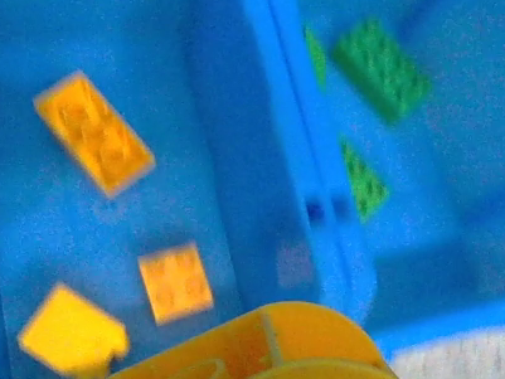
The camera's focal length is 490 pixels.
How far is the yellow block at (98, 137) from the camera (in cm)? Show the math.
Real size ≈ 6.6 cm
Edge pixels: (54, 86), (134, 179)
Size in pixels = sqrt((134 - 54)^2 + (179 - 86)^2) = 123 px
Distance = focal length * real size / size in pixels = 490 * 6.6 / 123 = 26.3 cm
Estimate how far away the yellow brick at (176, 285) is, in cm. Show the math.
Real size ≈ 3.5 cm
Edge pixels: (166, 251), (186, 315)
Size in pixels = sqrt((186 - 166)^2 + (315 - 251)^2) = 67 px
Distance = focal length * real size / size in pixels = 490 * 3.5 / 67 = 25.6 cm
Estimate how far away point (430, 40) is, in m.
0.320
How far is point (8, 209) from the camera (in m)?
0.263
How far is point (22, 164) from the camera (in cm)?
27.0
